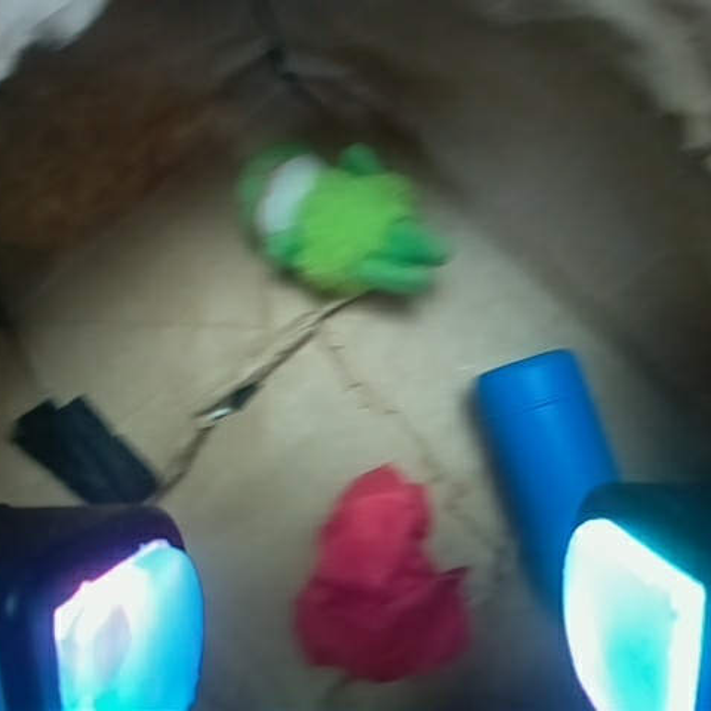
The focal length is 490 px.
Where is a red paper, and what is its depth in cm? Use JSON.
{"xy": [382, 585], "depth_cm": 12.4}
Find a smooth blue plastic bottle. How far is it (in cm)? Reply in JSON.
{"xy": [547, 445], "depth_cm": 14.2}
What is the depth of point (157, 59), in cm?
15.8
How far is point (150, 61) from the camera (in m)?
0.157
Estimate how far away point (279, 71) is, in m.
0.189
